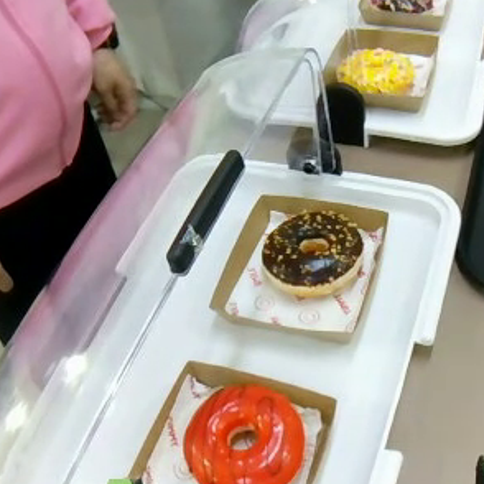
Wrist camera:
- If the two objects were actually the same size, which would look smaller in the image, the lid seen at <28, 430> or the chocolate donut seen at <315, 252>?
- The chocolate donut
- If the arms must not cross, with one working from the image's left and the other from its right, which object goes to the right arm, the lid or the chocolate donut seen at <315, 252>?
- The chocolate donut
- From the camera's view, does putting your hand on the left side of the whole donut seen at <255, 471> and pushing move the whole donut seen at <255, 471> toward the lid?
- No
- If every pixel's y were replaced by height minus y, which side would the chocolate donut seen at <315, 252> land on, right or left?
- Right
